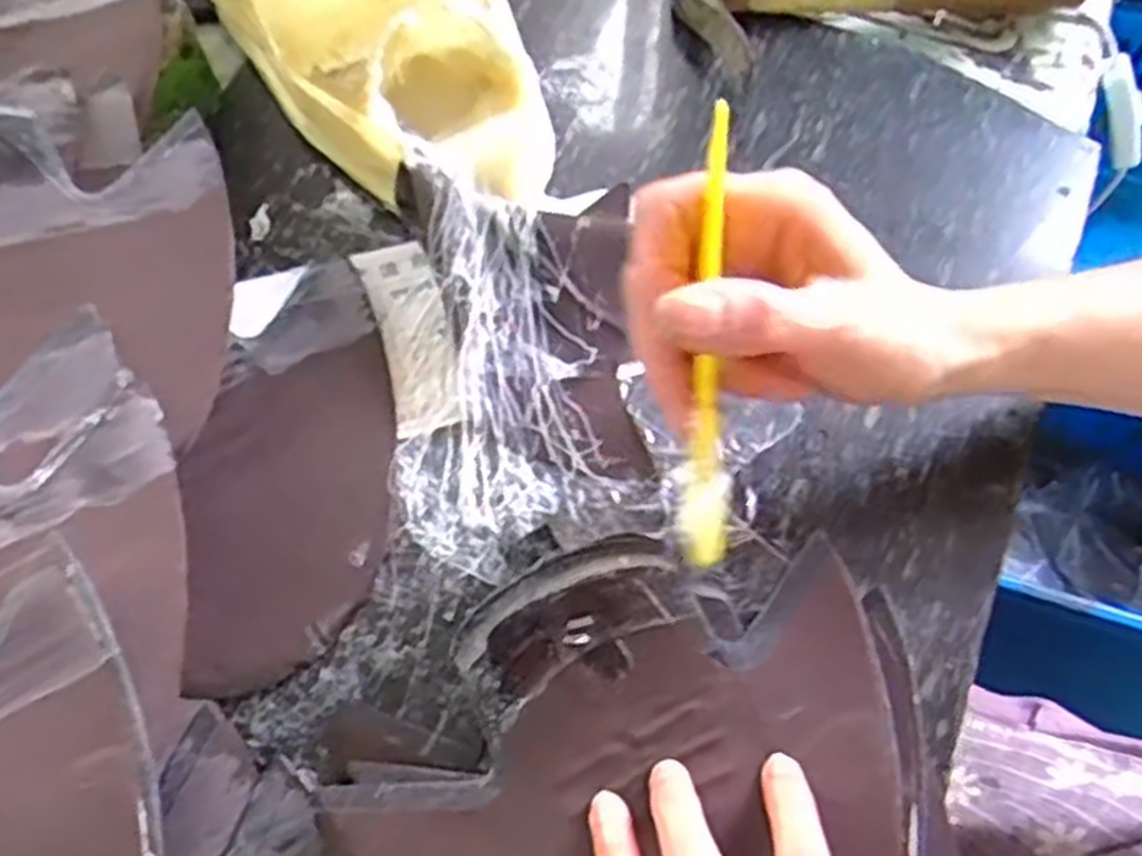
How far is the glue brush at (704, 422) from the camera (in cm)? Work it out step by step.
Opposite edges: (728, 103), (698, 569)
Physical span across the line of sight: about 13.3 cm
Span in pixels = sqrt((728 - 698)^2 + (569 - 103)^2) = 467 px
Focal length: about 970 px
Distance = focal length * physical span / span in pixels = 970 * 13.3 / 467 = 27.6 cm
